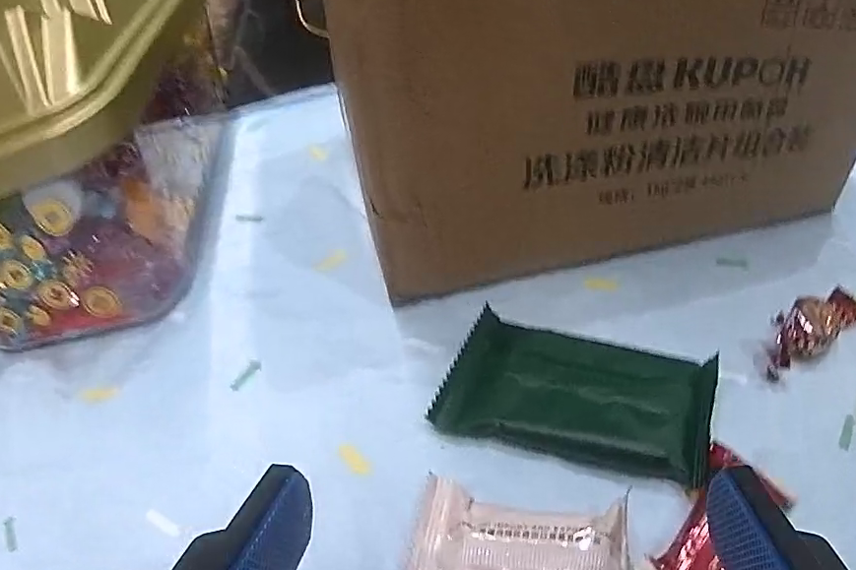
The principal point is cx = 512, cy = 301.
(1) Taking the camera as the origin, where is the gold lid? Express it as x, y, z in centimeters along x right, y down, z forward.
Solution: (-16.9, -9.6, 15.9)
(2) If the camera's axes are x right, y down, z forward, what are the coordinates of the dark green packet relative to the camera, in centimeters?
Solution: (3.0, 3.1, 19.7)
